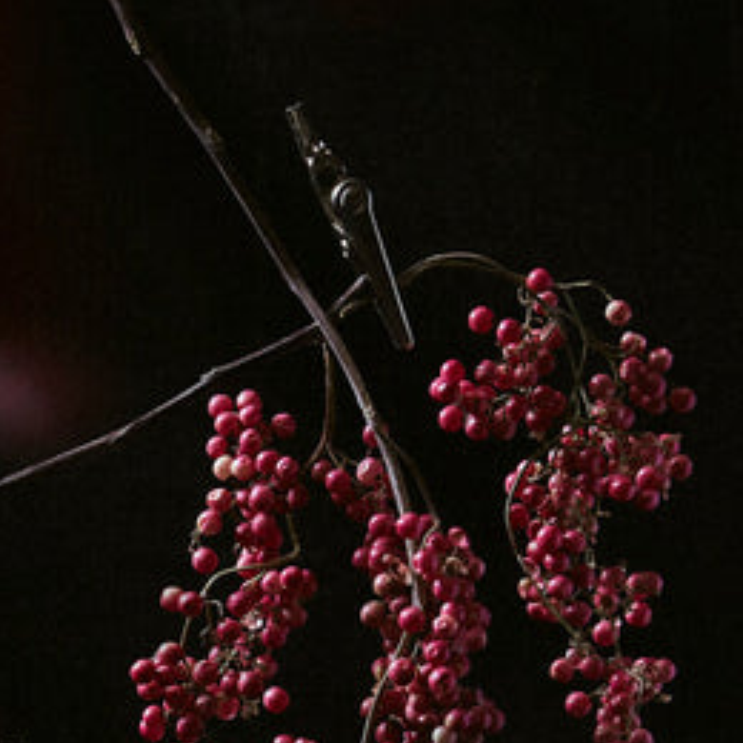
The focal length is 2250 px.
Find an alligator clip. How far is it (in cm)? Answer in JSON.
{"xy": [352, 224], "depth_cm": 44.0}
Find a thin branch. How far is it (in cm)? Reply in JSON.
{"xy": [144, 418], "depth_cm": 45.9}
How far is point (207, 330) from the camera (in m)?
0.504
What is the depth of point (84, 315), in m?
0.506
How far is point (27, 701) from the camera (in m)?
0.497
